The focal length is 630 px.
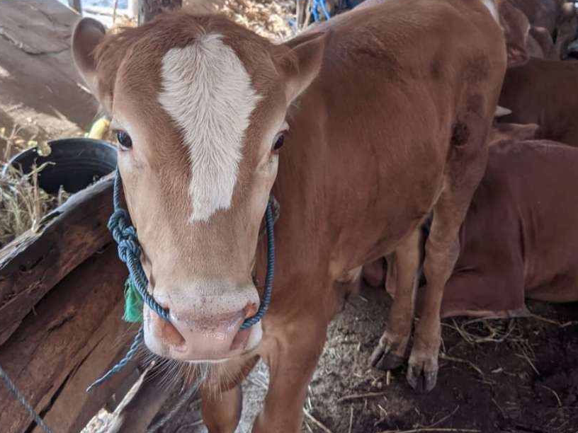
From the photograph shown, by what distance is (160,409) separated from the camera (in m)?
2.98

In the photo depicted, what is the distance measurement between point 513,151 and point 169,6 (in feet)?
7.54

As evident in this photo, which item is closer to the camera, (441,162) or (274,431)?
(274,431)

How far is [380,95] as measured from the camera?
2439 mm

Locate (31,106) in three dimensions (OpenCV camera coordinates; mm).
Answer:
(-2098, -898, 5089)

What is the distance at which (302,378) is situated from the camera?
7.37 ft

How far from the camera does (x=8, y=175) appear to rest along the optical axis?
3133 millimetres

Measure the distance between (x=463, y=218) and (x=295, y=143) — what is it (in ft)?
5.30

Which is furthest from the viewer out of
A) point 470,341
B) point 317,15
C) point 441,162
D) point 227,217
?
point 317,15

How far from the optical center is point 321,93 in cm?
223

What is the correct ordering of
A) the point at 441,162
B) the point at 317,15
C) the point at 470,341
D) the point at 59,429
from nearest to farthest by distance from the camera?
the point at 59,429 → the point at 441,162 → the point at 470,341 → the point at 317,15

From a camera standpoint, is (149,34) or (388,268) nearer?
(149,34)

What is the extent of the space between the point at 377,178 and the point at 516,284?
62.3 inches

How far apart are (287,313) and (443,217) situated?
1.43 meters

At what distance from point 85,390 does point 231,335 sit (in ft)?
2.75

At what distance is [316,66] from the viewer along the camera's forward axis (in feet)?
5.67

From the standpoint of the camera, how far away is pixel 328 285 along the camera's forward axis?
2318 millimetres

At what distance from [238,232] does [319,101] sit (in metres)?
0.92

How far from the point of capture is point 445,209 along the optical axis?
3236mm

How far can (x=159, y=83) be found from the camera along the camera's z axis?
4.62 ft

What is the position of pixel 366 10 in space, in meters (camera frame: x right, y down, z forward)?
(0.34, -0.90, 2.76)

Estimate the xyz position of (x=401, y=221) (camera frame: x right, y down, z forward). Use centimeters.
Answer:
(48, 2, 271)

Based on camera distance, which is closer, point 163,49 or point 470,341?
point 163,49
